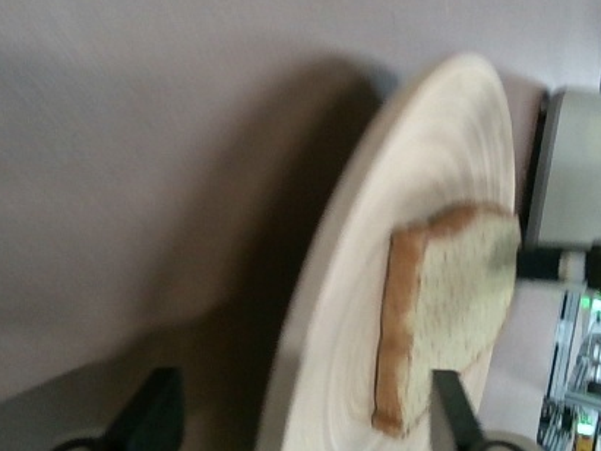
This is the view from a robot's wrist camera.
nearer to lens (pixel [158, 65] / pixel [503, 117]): pixel [158, 65]
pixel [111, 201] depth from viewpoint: 15.0 cm
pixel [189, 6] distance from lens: 15.9 cm
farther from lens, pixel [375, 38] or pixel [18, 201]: pixel [375, 38]
